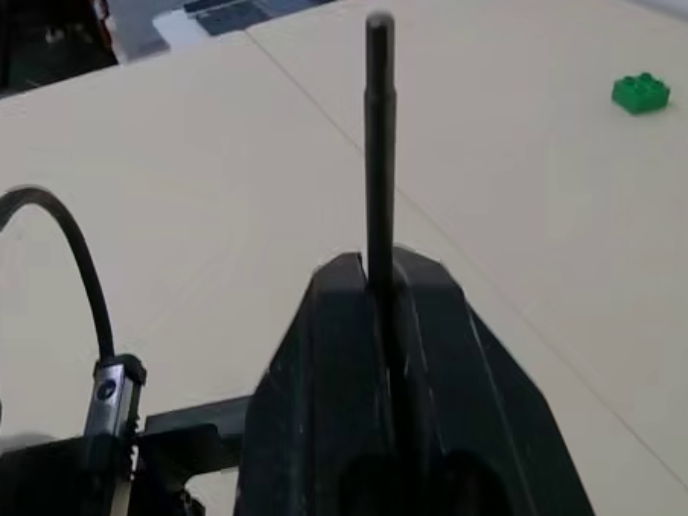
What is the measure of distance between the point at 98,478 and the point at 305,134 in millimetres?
442

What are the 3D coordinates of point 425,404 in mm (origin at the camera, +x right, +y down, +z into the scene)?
(9, 15, 65)

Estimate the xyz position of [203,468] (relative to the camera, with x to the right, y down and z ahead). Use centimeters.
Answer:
(-3.6, 5.4, 15.6)

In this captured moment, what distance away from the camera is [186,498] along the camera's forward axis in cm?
16.5

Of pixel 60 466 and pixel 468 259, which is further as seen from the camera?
pixel 468 259

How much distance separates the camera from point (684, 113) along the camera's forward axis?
50.0 cm

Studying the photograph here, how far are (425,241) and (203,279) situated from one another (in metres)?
0.155

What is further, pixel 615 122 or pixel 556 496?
pixel 615 122

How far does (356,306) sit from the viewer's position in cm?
7.5

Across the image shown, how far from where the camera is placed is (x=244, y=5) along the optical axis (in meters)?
1.179

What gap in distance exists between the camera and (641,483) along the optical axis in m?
0.289

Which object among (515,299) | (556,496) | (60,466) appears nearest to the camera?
(556,496)

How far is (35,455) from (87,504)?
18mm

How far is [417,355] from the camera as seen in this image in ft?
0.228

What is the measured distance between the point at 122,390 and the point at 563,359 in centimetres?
25.8

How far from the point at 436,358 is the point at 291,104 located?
0.545m

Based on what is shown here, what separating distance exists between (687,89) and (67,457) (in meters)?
0.564

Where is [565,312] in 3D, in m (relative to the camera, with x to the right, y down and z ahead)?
(0.131, 0.032, 0.365)

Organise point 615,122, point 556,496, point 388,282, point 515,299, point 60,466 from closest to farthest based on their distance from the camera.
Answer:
1. point 556,496
2. point 388,282
3. point 60,466
4. point 515,299
5. point 615,122

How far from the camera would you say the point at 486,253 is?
40.6cm

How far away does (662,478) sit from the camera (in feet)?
0.951

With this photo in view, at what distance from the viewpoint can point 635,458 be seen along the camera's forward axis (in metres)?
0.298

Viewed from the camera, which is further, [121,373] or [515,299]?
[515,299]
